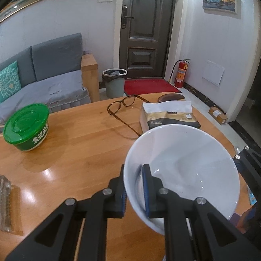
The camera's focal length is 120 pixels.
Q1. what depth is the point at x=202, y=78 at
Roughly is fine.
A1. approx. 1429 millimetres

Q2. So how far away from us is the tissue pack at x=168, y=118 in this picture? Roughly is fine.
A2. approx. 303 millimetres

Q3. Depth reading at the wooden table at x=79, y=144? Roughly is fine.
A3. approx. 312 millimetres

